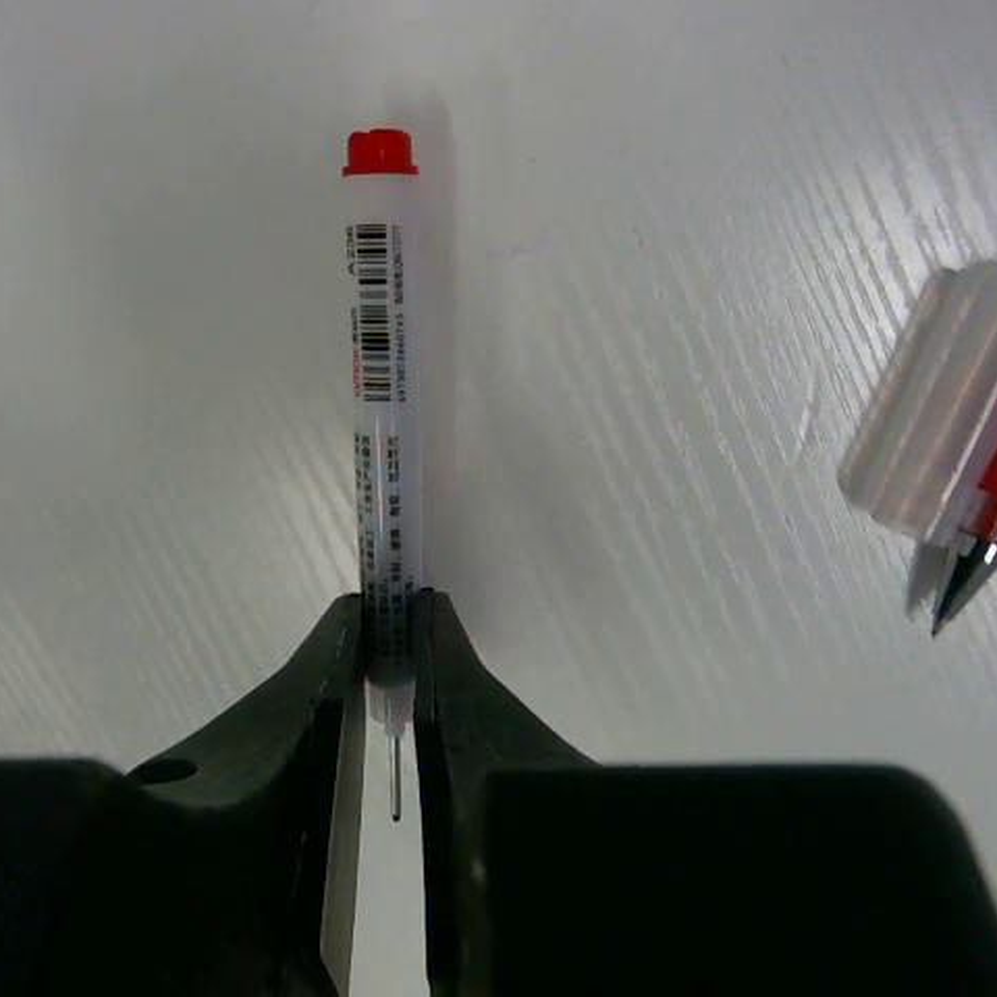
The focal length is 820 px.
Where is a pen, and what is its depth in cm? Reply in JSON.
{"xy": [381, 171], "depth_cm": 12.1}
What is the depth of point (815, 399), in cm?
13.5
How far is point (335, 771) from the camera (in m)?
0.073
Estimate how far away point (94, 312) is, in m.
0.154
